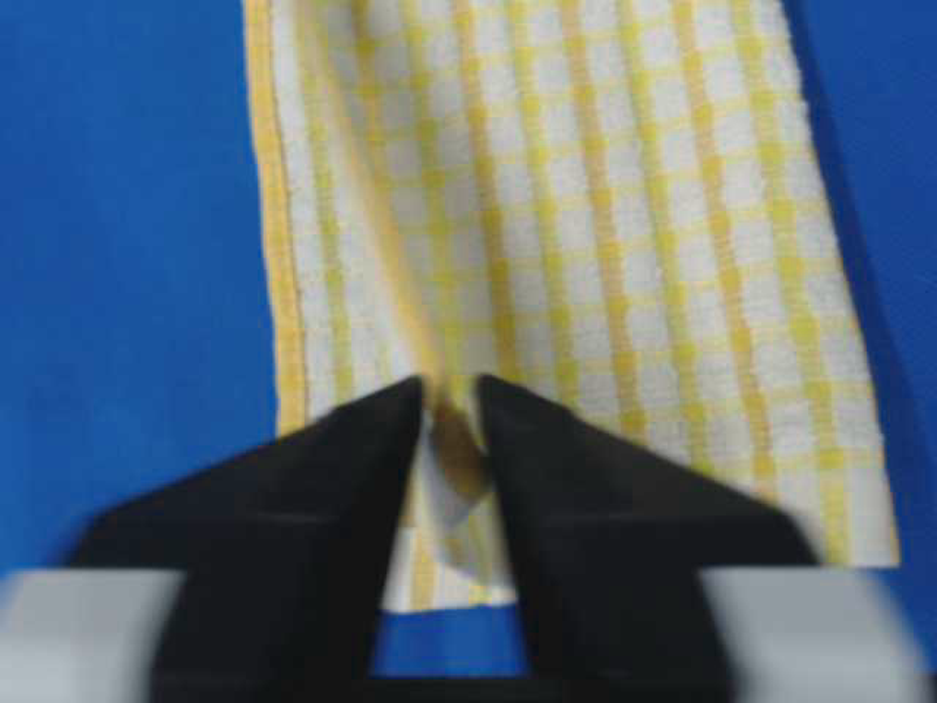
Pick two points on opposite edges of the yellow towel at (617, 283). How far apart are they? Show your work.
True size ≈ 13.3 cm
Opposite edges: (270, 283), (846, 283)
Size in the image = 846 - 270 = 576 px
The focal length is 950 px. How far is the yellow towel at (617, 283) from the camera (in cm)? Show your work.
Distance = focal length · true size / size in the image = 950 · 13.3 / 576 = 21.9 cm
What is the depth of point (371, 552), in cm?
11.7
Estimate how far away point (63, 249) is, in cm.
26.1
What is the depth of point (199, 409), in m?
0.239
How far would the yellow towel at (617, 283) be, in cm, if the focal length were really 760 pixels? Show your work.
Distance = focal length · true size / size in the image = 760 · 13.3 / 576 = 17.5 cm
